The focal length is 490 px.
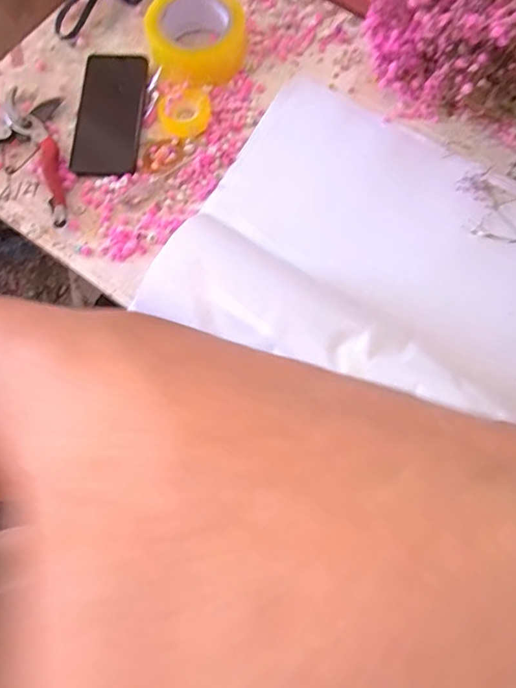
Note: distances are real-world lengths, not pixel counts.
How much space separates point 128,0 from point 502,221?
1.775 feet

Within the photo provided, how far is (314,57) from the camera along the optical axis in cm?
60.2

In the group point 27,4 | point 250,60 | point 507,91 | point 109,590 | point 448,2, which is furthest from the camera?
point 27,4

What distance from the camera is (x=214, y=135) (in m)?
0.554

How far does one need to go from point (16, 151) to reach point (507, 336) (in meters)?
0.577

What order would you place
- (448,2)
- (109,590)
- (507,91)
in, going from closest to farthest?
(109,590)
(448,2)
(507,91)

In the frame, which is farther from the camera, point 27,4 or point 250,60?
point 27,4

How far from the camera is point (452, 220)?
1.718 feet

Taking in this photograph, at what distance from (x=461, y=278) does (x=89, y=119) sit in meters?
0.462

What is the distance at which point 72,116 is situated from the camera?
564 mm

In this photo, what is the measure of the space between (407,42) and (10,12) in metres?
0.859

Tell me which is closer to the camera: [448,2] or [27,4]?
[448,2]

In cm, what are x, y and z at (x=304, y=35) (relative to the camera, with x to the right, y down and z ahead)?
(6.0, -39.3, 60.9)

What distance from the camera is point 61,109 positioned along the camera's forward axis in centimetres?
56.6

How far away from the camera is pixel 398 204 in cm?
52.9

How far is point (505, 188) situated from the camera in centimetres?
52.3

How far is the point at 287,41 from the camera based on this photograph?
605mm

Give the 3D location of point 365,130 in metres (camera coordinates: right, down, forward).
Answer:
(0.125, -0.249, 0.559)

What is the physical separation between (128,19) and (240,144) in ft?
0.770

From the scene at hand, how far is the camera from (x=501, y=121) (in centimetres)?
56.8

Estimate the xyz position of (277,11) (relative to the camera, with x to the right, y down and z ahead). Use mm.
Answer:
(26, -432, 621)

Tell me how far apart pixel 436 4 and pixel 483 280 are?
284 mm
